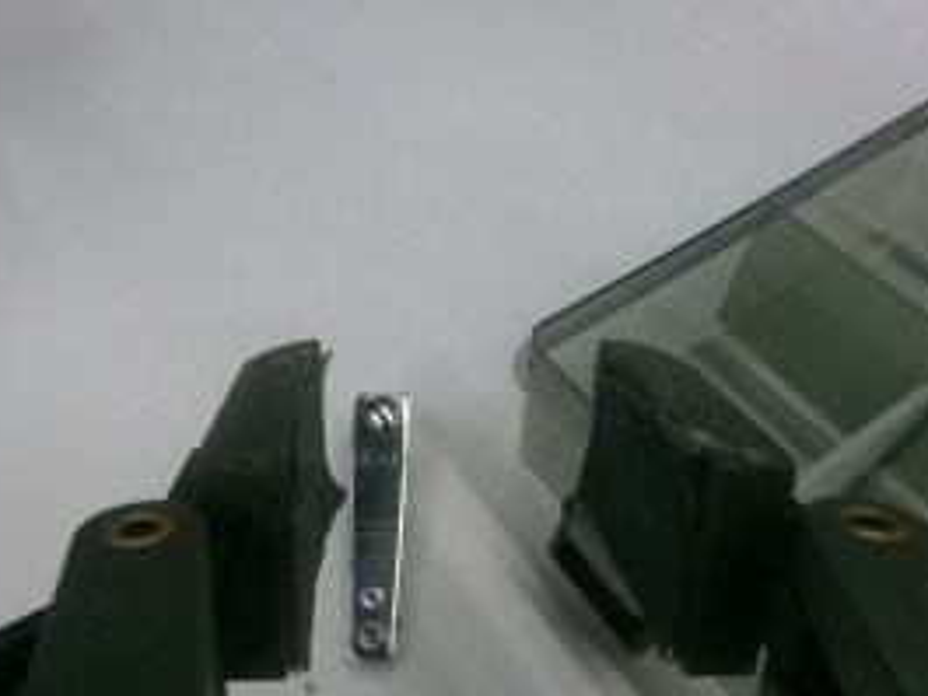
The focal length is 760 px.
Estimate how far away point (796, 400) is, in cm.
17.2
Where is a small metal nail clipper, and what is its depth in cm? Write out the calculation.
Position in the image: (376, 526)
Edge pixels: (375, 659), (382, 394)
Size in pixels = √((382 - 375)² + (659 - 394)²) = 265 px
True size ≈ 5.6 cm
Distance = focal length × true size / size in pixels = 760 × 5.6 / 265 = 16.1 cm
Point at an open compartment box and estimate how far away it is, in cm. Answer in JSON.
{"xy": [887, 334], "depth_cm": 14.4}
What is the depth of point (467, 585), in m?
0.154
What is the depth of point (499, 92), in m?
0.243
